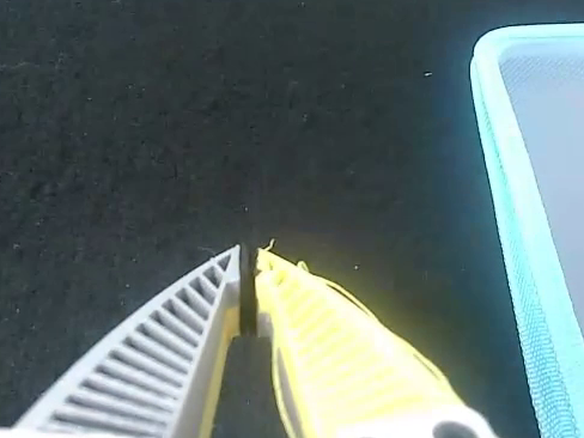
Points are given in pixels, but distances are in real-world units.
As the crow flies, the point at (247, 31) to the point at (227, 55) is 22 millimetres.
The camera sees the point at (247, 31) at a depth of 302 millimetres.
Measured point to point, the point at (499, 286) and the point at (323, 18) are 182 millimetres apart.
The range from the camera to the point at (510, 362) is 193 millimetres.
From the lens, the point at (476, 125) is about 254 millimetres away.
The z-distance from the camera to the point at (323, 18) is 307 millimetres.
